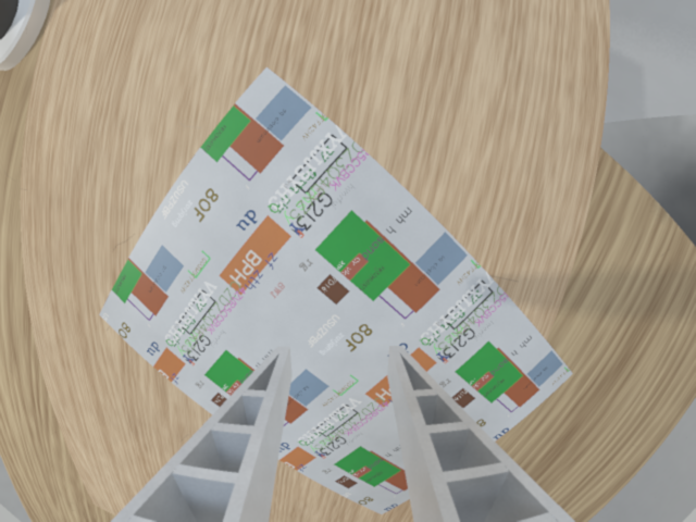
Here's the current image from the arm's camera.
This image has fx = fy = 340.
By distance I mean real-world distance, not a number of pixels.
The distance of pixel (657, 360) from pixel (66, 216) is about 50.7 centimetres.
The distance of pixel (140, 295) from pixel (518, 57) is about 28.5 centimetres.
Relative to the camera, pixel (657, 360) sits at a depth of 21.5 centimetres.
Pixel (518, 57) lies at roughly 16.1 centimetres from the camera.
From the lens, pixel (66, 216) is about 19.0 centimetres away.
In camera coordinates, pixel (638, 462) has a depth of 25.4 centimetres.
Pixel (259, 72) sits 16.8 centimetres from the camera.
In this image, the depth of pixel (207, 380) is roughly 21.9 centimetres.
